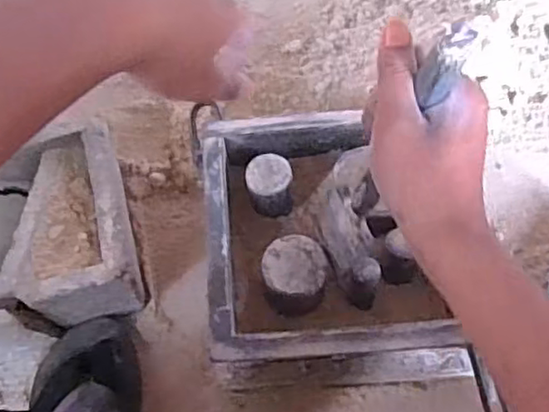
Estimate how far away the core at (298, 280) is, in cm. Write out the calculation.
Opposite edges: (292, 234), (292, 317)
True size ≈ 7.8 cm
Size in pixels = 317 - 234 = 83 px
Focal length ≈ 660 px
Distance from the camera = focal length * true size / size in pixels = 660 * 7.8 / 83 = 62.0 cm
